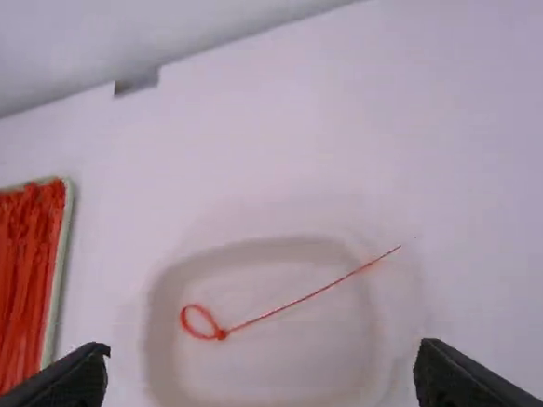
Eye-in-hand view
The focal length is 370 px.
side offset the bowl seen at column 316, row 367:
41mm right
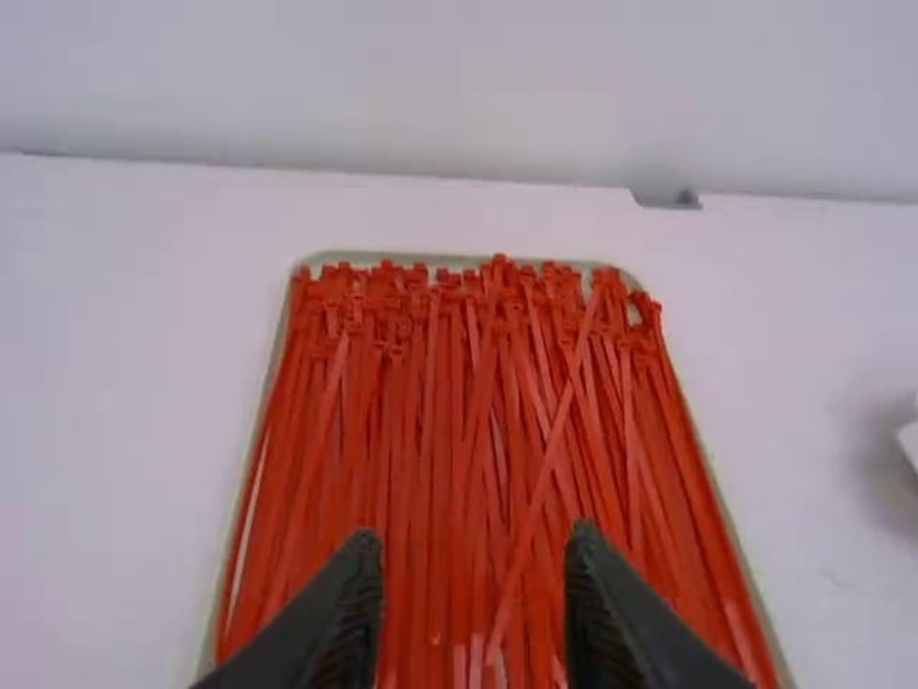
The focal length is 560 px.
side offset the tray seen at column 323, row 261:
110mm left
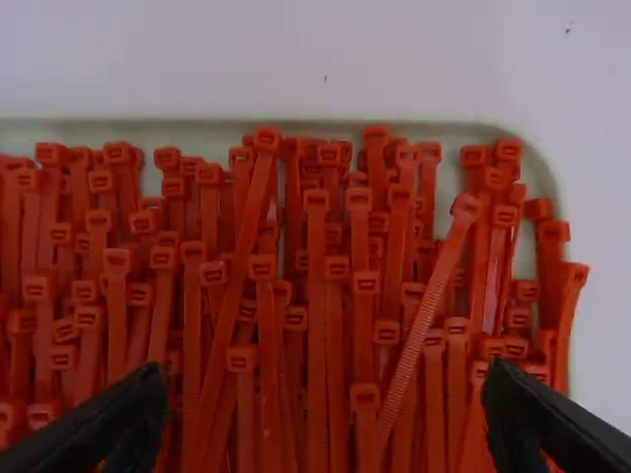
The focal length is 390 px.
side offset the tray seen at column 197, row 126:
50mm left
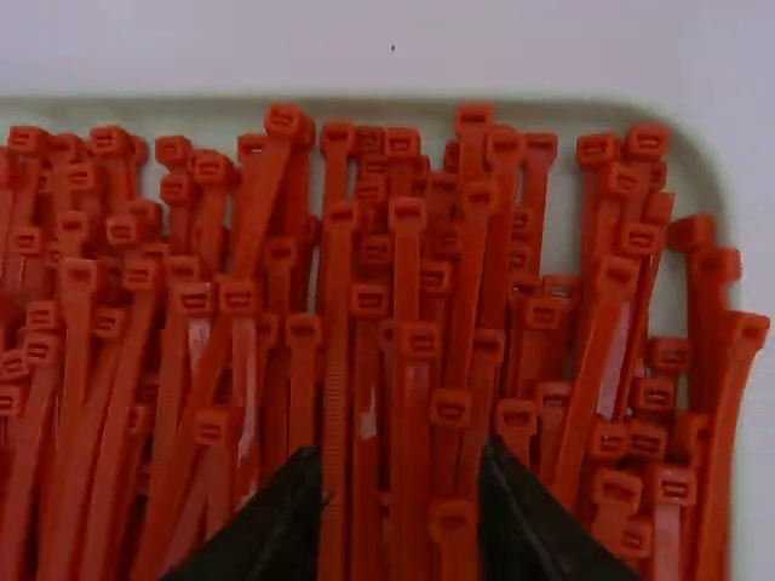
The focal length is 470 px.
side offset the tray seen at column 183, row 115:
65mm left
